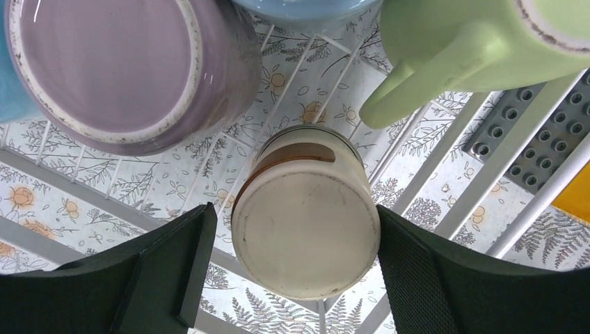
Which is further into the scene, the surface at [252, 266] or the surface at [19, 132]?
A) the surface at [252, 266] B) the surface at [19, 132]
B)

Could you figure out which of the surface at [72, 142] and the surface at [340, 204] is farther away?
A) the surface at [72, 142] B) the surface at [340, 204]
A)

The surface at [197, 241] is less than 8.8 centimetres from camera, true?
A) No B) Yes
A)

The surface at [376, 76] farther than the surface at [263, 281] by?
A) 10.5 centimetres B) 15.3 centimetres C) 22.3 centimetres
A)

